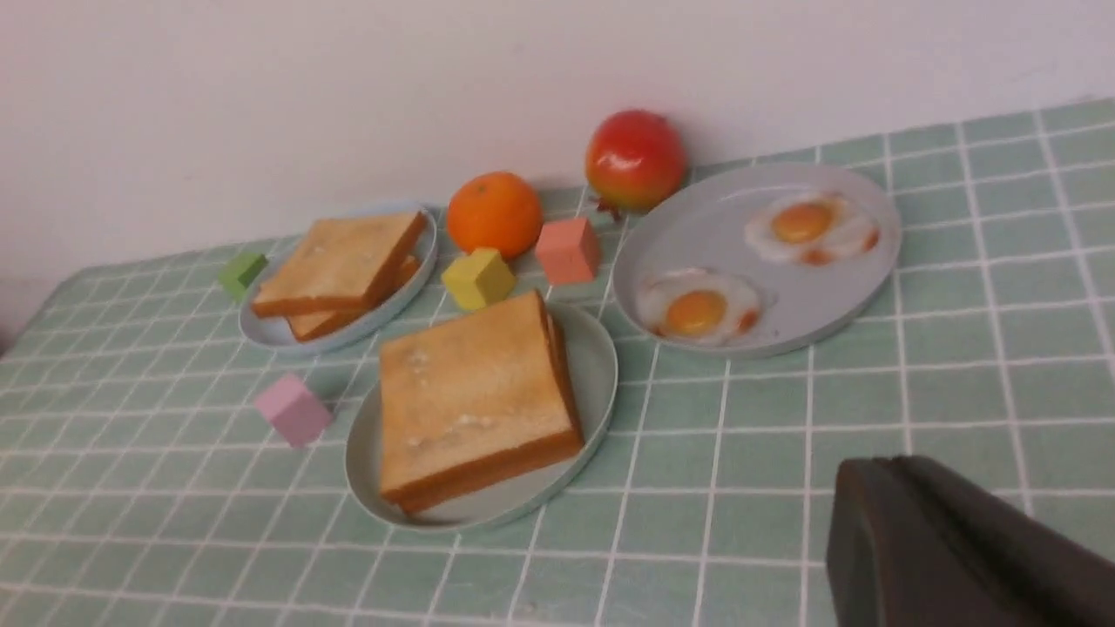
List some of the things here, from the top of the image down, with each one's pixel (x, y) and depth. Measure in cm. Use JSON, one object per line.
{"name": "red pomegranate", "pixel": [635, 159], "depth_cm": 57.0}
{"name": "orange fruit", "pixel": [500, 211], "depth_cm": 61.0}
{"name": "gray plate", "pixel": [701, 225], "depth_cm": 57.7}
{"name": "fried egg", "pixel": [814, 229], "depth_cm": 52.5}
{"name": "pink cube", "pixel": [567, 251], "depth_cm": 56.9}
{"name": "toasted bread slice", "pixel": [340, 264], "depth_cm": 66.3}
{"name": "green cube", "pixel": [237, 275], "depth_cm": 71.4}
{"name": "yellow cube", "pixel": [481, 279], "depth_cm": 58.3}
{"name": "fried egg", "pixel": [704, 306], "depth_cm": 50.4}
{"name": "toasted bread slice", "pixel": [305, 327], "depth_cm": 64.1}
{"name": "gray plate", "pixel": [274, 333], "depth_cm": 67.6}
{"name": "gray plate", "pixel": [592, 359], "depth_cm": 51.1}
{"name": "toasted bread slice", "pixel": [473, 402], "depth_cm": 46.9}
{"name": "pink cube", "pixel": [293, 411], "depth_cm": 54.9}

